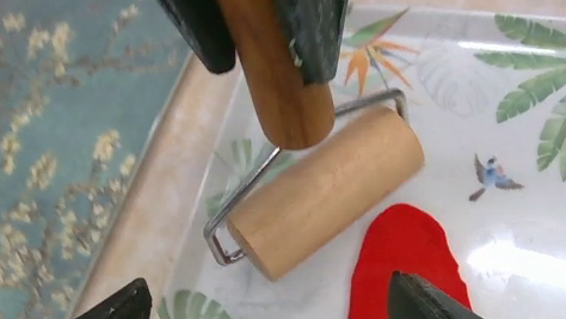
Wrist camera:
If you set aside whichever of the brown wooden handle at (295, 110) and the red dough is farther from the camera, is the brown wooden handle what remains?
yes
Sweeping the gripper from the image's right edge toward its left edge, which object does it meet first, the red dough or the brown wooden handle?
the red dough
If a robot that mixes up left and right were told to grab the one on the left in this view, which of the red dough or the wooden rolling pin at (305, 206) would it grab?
the red dough
